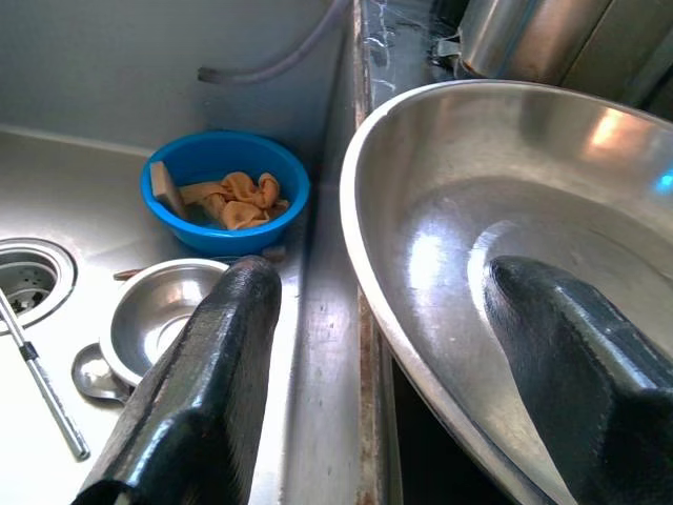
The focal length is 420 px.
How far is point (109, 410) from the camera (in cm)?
31.2
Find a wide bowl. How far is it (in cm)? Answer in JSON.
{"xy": [202, 157], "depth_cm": 45.7}
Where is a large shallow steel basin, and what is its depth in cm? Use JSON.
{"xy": [466, 174], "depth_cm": 18.0}
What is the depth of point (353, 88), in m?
0.242
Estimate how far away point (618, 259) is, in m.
0.176
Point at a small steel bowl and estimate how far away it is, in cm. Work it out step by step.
Location: (162, 295)
Endpoints: (110, 365), (188, 259)
Size in the image = sqrt((188 - 110)**2 + (365 - 259)**2) = 132 px
Real size ~ 10.4 cm
Depth = focal length * real size / size in the image = 420 * 10.4 / 132 = 33.1 cm
